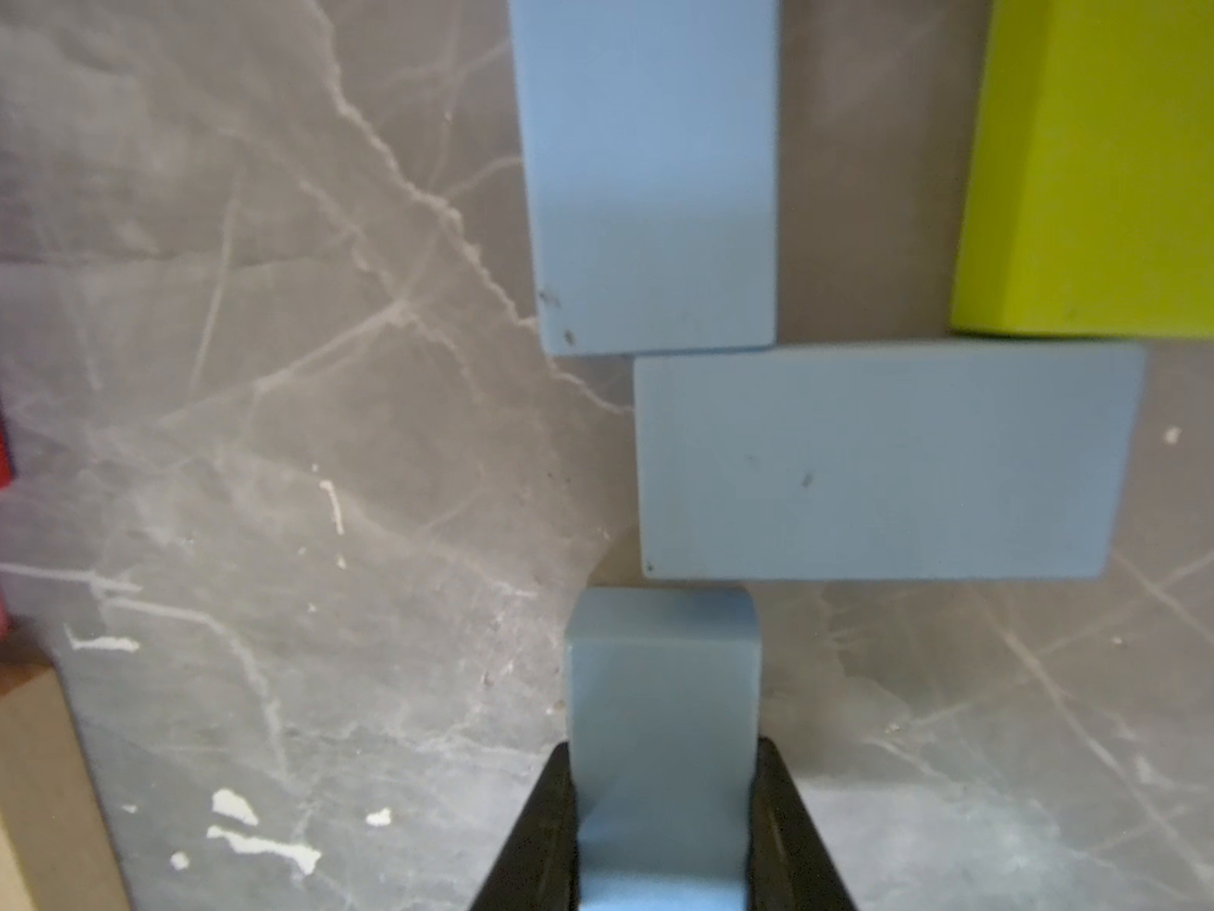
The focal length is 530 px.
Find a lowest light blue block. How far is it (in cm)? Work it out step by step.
Position in the image: (664, 650)
Edges: (571, 761), (754, 761)
Size in pixels = 754 - 571 = 183 px
Real size ≈ 2.7 cm
Depth = focal length × real size / size in pixels = 530 × 2.7 / 183 = 7.8 cm
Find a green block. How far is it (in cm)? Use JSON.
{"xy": [1152, 108], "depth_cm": 5.6}
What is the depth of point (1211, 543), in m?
0.081
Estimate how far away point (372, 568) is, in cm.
8.9
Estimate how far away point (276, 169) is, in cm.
7.3
